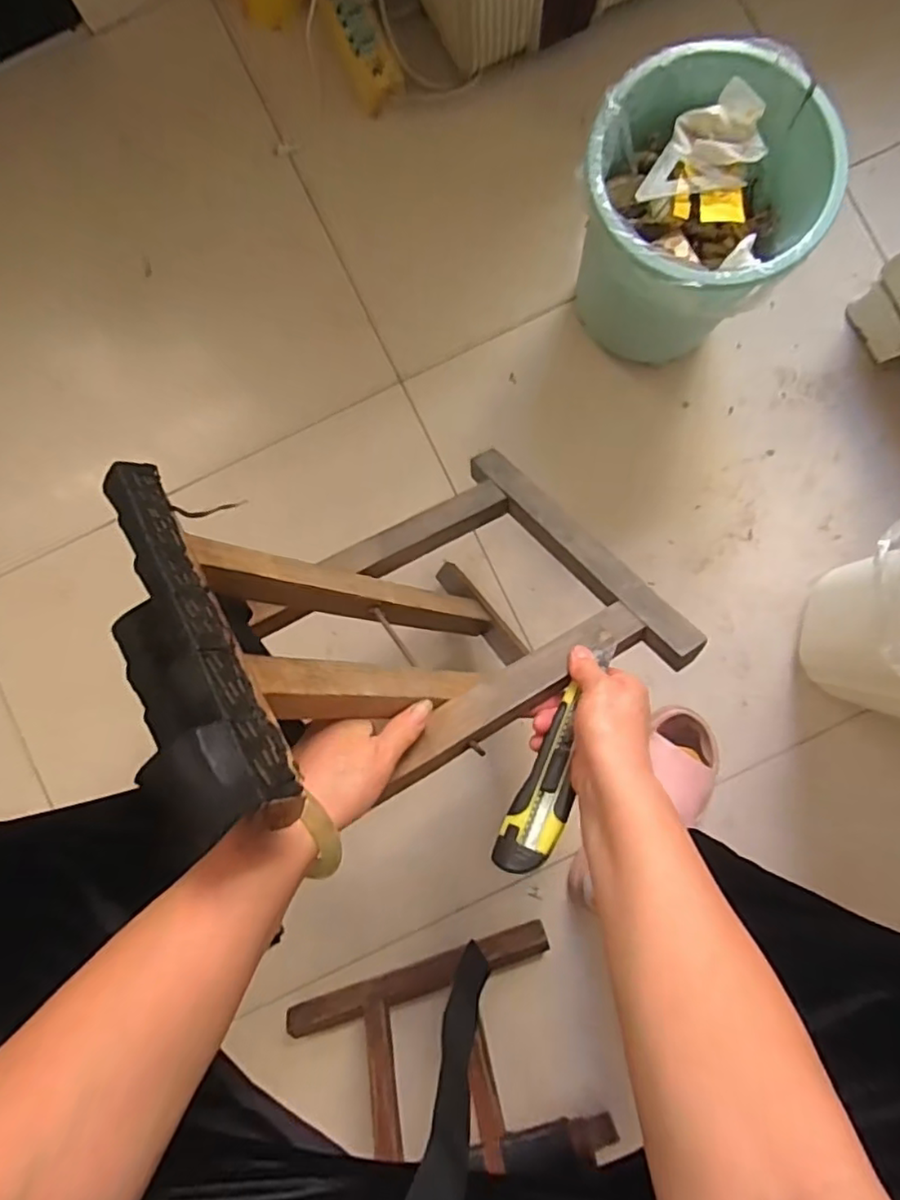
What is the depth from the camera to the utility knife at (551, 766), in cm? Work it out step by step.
Edge pixels: (616, 644), (508, 874)
Actual span across the view ≈ 18.3 cm
Span in pixels = √((616 − 508)² + (874 − 644)²) = 254 px
Focal length ≈ 620 px
Distance = focal length × actual span / span in pixels = 620 × 18.3 / 254 = 44.7 cm
